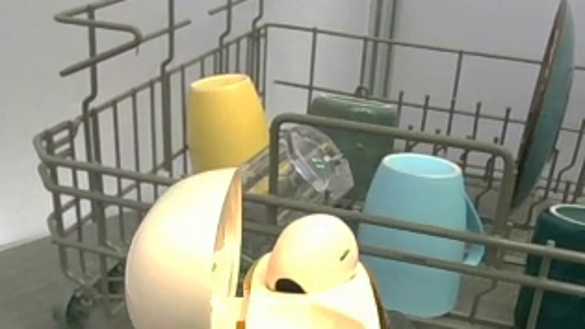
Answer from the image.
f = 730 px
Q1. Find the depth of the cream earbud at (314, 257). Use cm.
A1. The cream earbud at (314, 257) sits about 12.3 centimeters away.

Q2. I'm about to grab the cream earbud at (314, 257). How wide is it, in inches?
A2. 0.6 inches wide.

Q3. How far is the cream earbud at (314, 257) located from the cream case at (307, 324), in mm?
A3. Around 14 millimeters, point to point.

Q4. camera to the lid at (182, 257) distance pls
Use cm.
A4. Around 9.6 centimeters.

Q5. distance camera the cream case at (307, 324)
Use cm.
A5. It's roughly 11.2 centimeters from the lens.

